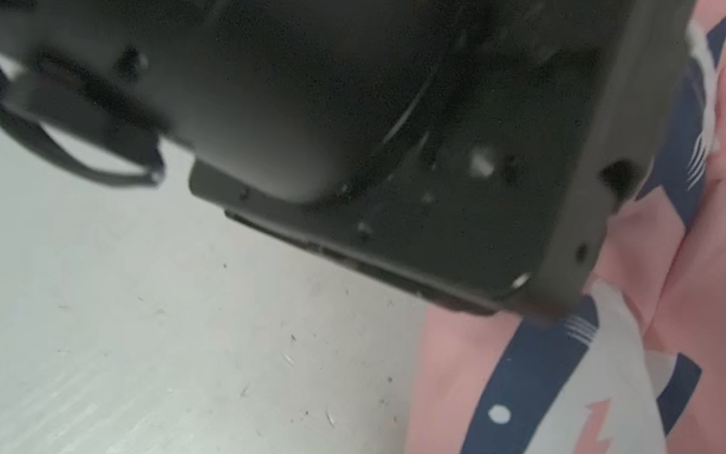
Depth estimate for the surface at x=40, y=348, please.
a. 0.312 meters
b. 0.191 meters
b. 0.191 meters

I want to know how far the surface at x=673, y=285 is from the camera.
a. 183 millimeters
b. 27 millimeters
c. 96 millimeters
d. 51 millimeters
a. 183 millimeters

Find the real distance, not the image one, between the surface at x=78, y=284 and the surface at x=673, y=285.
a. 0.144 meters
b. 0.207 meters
b. 0.207 meters

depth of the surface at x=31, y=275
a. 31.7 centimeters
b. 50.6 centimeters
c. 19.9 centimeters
c. 19.9 centimeters

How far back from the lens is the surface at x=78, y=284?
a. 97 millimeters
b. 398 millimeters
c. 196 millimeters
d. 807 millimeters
c. 196 millimeters

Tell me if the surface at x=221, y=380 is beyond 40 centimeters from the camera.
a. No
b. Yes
a. No

